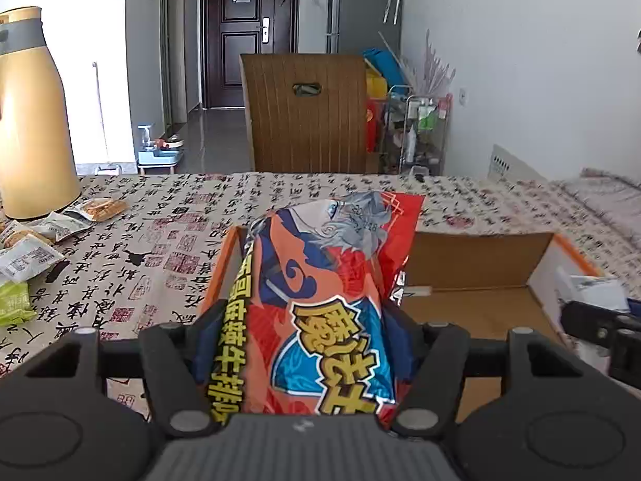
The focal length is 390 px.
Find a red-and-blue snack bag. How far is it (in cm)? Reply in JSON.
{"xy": [302, 330], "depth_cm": 12.1}
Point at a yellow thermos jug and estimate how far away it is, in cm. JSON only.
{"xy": [22, 95], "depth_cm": 41.1}
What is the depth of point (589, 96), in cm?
89.5
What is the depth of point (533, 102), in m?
1.203
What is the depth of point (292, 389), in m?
0.107
